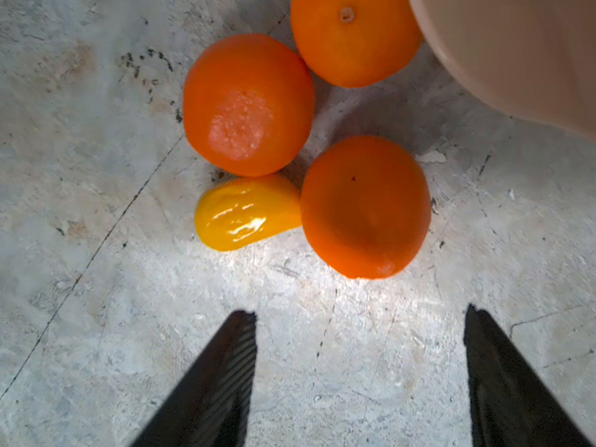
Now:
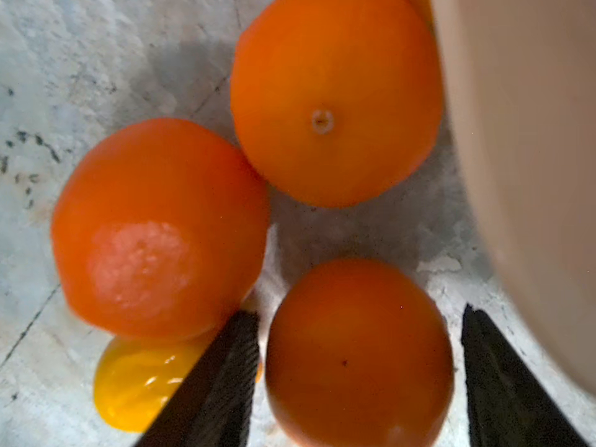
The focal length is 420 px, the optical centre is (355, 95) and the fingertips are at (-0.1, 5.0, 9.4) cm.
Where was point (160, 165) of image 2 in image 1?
[249, 57]
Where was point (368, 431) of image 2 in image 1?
[366, 228]
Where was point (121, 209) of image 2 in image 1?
[225, 75]
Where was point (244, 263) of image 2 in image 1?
[297, 128]
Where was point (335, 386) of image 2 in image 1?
[345, 192]
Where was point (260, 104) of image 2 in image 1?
[309, 13]
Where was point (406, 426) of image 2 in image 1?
[397, 226]
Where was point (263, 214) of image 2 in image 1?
[309, 94]
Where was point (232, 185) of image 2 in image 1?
[293, 72]
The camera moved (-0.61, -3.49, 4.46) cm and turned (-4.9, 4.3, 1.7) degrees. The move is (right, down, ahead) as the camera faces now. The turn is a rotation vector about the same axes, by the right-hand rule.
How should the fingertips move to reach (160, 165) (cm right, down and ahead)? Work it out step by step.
Same point in image 1: (249, 57)
Lens distortion: small
With the camera's turn undone = (249, 57) rotated by (4.9, -4.3, -1.7) degrees = (212, 23)
Shift in y = 23 - 165 = -142 px
Pixels from centre = 23 - 95 = -72 px
Depth = (focal length · move down - pixels from centre · move ahead) / shift = (420 · (-3.49) - (-72) · 4.46) / (-142) = (-1465.8 - (-321.12)) / (-142) = -1144.68 / (-142) = 8.1 cm
Right of the camera = (x - centre x) · depth / focal length = (160 - 355) · 8.1 / 420 = -3.8 cm
Down from the camera = (y - centre y) · depth / focal length = (165 - 95) · 8.1 / 420 = 1.4 cm
From the fingertips = (right, down, depth) - fingertips = (-3.8, 1.4, 8.1) - (-0.1, 5.0, 9.4) = (-3.7, -3.6, -1.3) cm
Between the fingers? no
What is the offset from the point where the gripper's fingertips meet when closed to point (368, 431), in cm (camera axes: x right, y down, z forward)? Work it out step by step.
Same point in image 1: (366, 228)
Lens distortion: small
With the camera's turn undone = (366, 228) rotated by (4.9, -4.3, -1.7) degrees = (338, 190)
Shift in y = 190 - 431 = -241 px
Pixels from centre = 190 - 95 = 95 px
Depth = (focal length · move down - pixels from centre · move ahead) / shift = (420 · (-3.49) - 95 · 4.46) / (-241) = (-1465.8 - 423.7) / (-241) = -1889.5 / (-241) = 7.8 cm
Right of the camera ≈ 0.2 cm
Down from the camera ≈ 5.9 cm
From the fingertips = (right, down, depth) - fingertips = (0.2, 5.9, 7.8) - (-0.1, 5.0, 9.4) = (0.3, 0.9, -1.6) cm
Between the fingers? yes
